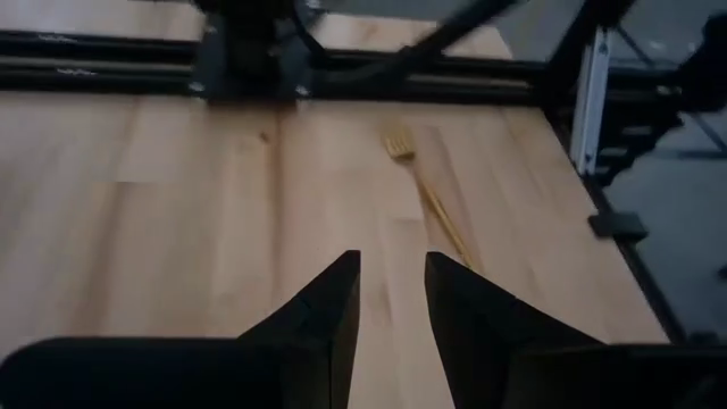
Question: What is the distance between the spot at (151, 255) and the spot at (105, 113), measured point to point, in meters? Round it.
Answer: 0.17

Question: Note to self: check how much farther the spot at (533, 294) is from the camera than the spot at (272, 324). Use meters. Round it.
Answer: 0.26

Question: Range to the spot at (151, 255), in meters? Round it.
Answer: 0.29

